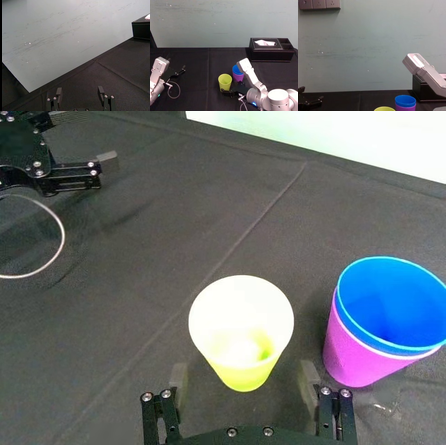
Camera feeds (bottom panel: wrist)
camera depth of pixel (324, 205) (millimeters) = 351
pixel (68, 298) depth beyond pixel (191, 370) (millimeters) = 57
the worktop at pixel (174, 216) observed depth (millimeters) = 361
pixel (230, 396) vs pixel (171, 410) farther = pixel (230, 396)
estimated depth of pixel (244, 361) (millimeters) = 233
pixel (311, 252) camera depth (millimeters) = 305
